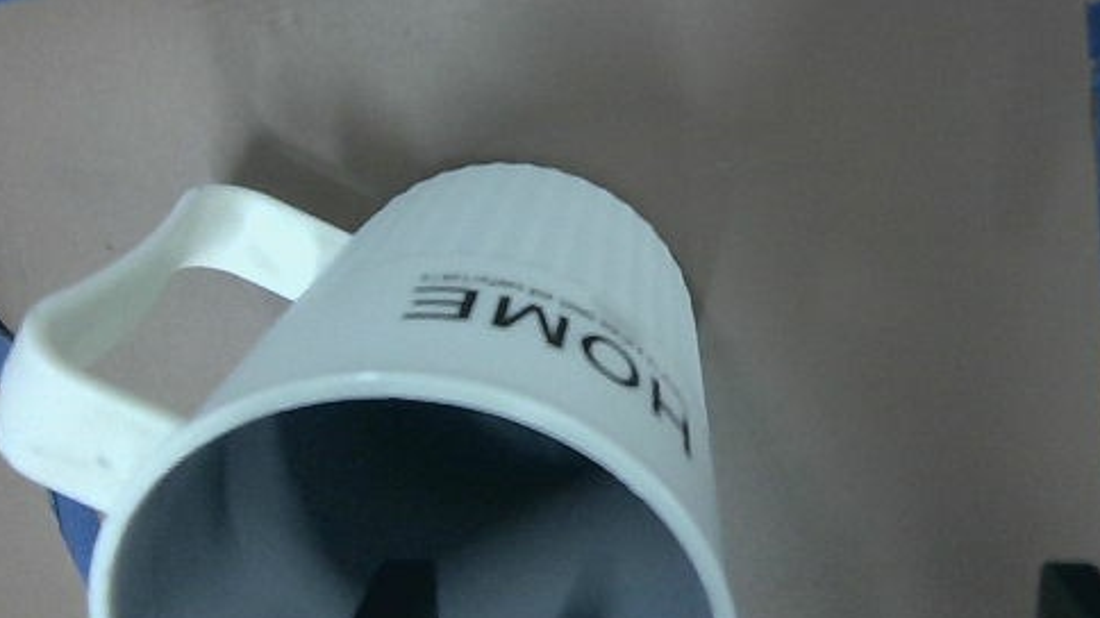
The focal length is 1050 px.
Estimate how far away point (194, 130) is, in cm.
21.2
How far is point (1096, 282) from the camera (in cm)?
22.2
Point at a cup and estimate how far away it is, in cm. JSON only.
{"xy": [473, 394], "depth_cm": 12.6}
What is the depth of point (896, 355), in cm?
22.9
